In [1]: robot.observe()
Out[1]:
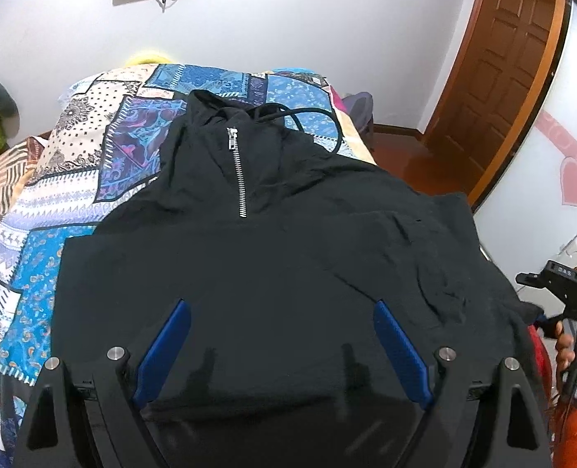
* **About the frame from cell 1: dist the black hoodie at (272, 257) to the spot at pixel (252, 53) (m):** 1.320
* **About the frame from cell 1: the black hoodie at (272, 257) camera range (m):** 0.243
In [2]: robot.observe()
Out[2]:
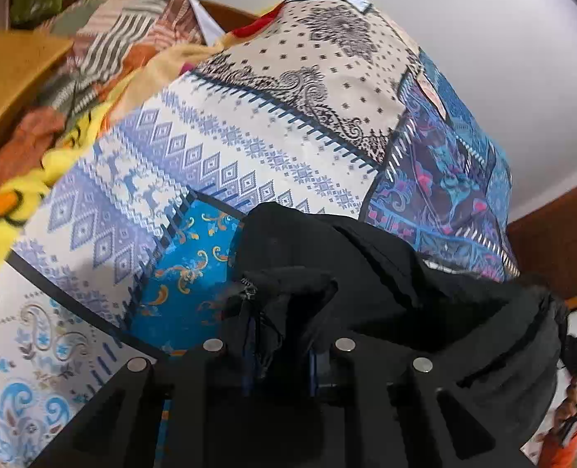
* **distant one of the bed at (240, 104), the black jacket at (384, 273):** bed
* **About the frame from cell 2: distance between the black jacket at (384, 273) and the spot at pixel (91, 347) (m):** 0.197
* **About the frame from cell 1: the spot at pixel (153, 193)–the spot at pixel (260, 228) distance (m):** 0.135
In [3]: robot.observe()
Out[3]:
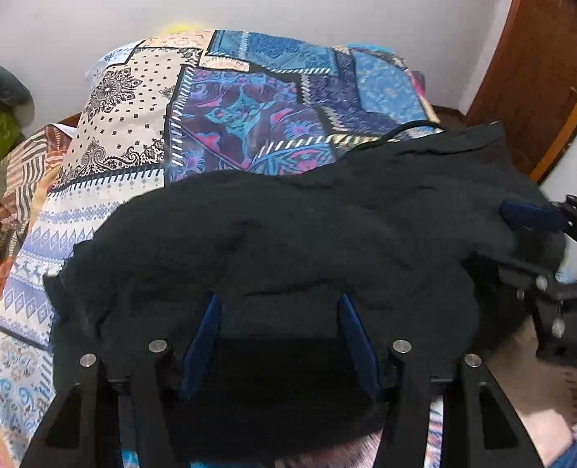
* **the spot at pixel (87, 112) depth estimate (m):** 0.255
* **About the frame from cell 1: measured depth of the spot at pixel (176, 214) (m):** 0.267
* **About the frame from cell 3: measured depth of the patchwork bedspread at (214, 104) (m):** 0.306
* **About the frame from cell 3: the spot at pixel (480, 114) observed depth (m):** 1.450
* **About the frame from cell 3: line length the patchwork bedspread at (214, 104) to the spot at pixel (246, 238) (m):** 0.261
